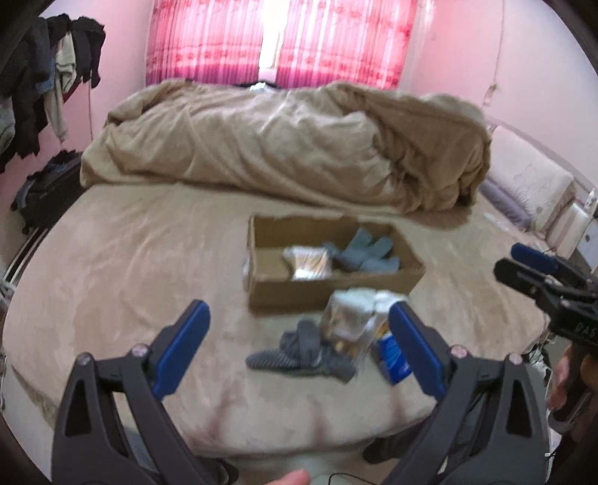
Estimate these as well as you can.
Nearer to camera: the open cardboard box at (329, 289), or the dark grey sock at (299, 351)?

the dark grey sock

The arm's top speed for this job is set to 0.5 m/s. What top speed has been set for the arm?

0.5 m/s

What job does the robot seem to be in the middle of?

It seems to be sorting small items between the bed and an open box.

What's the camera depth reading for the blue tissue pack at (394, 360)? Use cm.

23.8cm

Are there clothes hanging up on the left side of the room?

Yes, several garments hang there.

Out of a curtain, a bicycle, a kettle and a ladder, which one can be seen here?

Curtain

